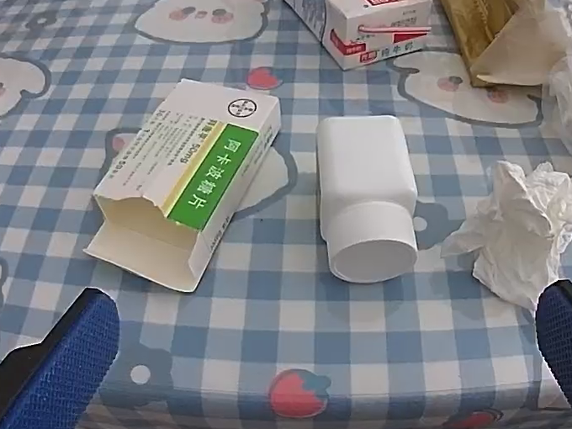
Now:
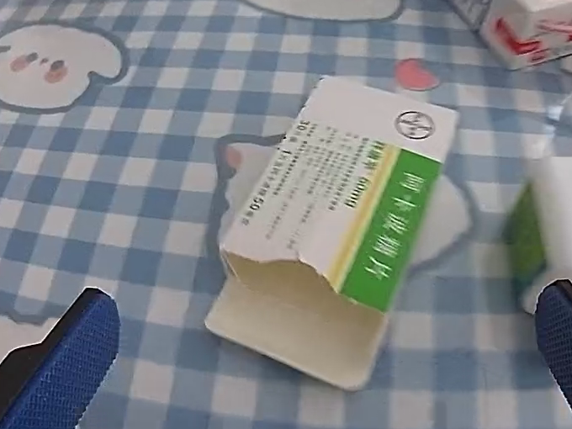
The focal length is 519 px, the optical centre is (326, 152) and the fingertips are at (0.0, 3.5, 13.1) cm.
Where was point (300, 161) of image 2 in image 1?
[154, 135]
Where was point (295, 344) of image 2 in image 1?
[142, 261]
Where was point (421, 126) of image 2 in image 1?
[246, 108]
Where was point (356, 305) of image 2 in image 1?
[179, 226]
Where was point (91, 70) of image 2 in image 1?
[22, 89]
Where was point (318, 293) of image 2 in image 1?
[158, 224]
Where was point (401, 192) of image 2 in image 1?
[223, 152]
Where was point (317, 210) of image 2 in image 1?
[159, 166]
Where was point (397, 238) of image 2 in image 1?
[214, 182]
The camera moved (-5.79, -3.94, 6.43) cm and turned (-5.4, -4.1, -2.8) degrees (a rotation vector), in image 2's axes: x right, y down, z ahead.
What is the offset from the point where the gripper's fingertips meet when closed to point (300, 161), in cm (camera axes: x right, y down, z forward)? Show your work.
Match in image 1: (154, 135)
Lens distortion: too large to triangulate
Estimated depth ≈ 19.2 cm
Right of the camera = (x - centre x) × depth / focal length = (300 - 326) × 19.2 / 519 = -1.0 cm
Down from the camera = (y - centre y) × depth / focal length = (161 - 152) × 19.2 / 519 = 0.3 cm
Offset = (right, down, depth) - fingertips = (-1.0, 0.3, 19.2) - (0.0, 3.5, 13.1) = (-1.0, -3.2, 6.1) cm
Would closing now pinch that exact spot? no
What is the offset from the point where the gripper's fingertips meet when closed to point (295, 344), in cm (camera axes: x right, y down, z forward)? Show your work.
Match in image 1: (142, 261)
Lens distortion: large, but it has little effect on this depth
Corrected for the turn = (142, 261) rotated by (5.4, 4.1, 2.8) degrees = (181, 201)
Parallax in y = 201 - 344 = -143 px
Pixels from centre = 201 - 152 = 49 px
Depth = (focal length × move down - pixels from centre × move ahead) / parallax = (519 × (-3.94) - 49 × 6.43) / (-143) = (-2044.86 - 315.07) / (-143) = -2359.93 / (-143) = 16.5 cm
Right of the camera ≈ -1.0 cm
Down from the camera ≈ 6.4 cm
Offset = (right, down, depth) - fingertips = (-1.0, 6.4, 16.5) - (0.0, 3.5, 13.1) = (-1.0, 2.9, 3.4) cm
Would closing now pinch that exact spot? no
